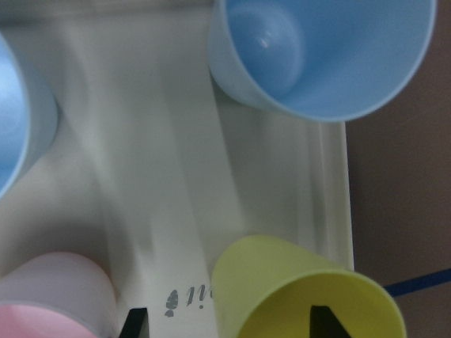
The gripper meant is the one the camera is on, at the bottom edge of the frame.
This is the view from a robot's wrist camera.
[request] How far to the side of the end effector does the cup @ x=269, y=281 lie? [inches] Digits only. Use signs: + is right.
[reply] 0.6
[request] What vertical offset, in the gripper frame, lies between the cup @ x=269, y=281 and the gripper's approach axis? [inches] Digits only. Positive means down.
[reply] -0.9
